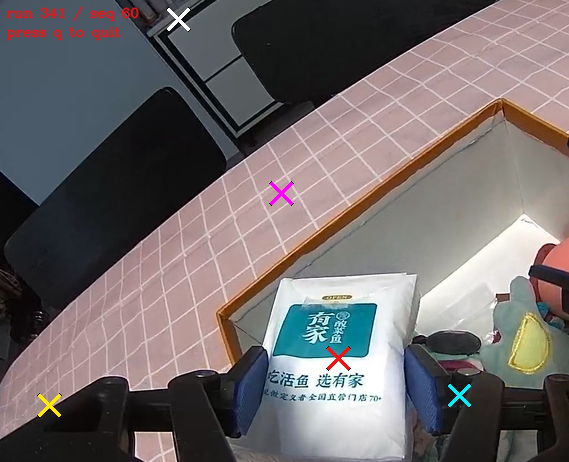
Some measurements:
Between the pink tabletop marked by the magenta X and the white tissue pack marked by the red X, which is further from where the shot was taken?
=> It's the pink tabletop.
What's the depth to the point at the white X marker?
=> The depth is 1653 millimetres.
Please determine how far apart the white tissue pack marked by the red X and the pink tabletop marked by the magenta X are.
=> About 346 millimetres, straight-line.
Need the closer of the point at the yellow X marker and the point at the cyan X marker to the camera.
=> The nearer one is the point at the cyan X marker.
